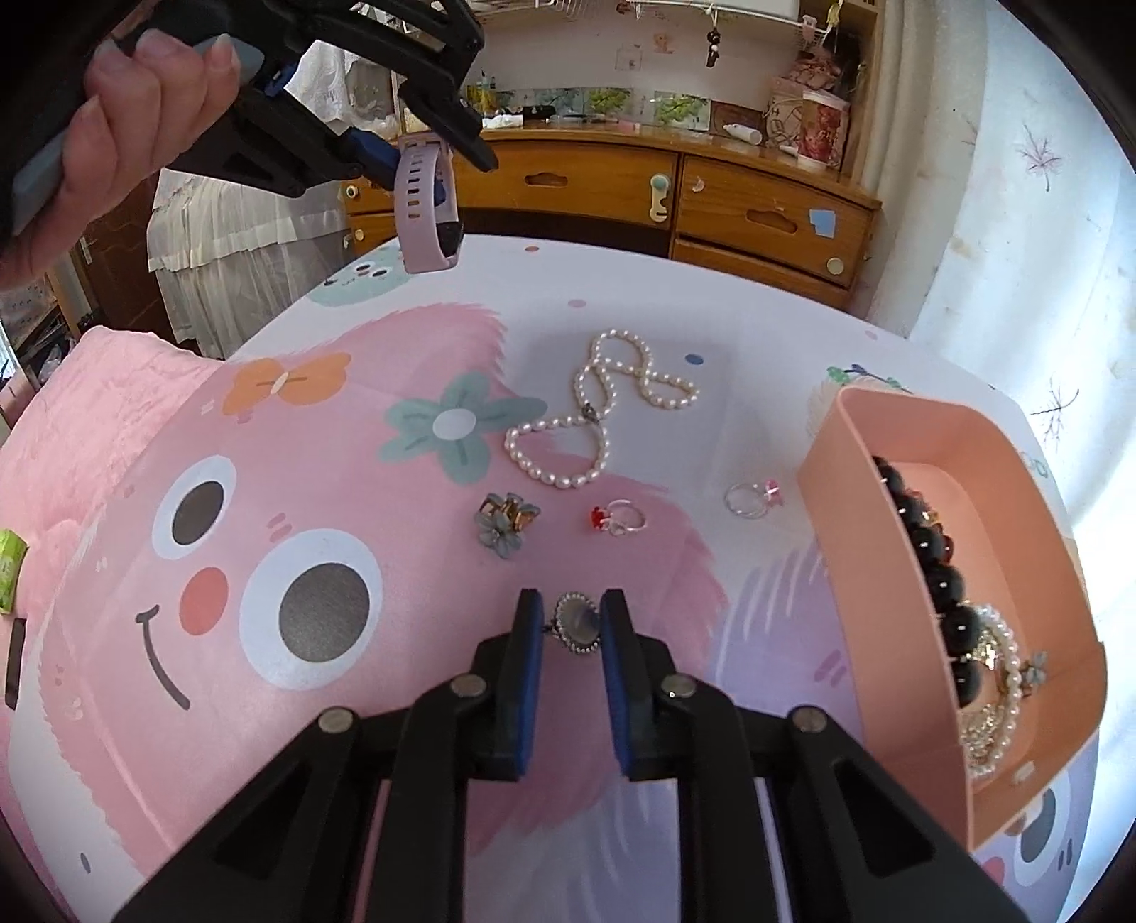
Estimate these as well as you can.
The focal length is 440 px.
open gripper how much for the flower clip?

18 millimetres

How far is the peach box from me, looking through this camera?

142 millimetres

Estimate how far from the lens the flower clip is.

151 millimetres

Which object has the greater depth, the wooden dresser or the round pearly brooch?

The wooden dresser

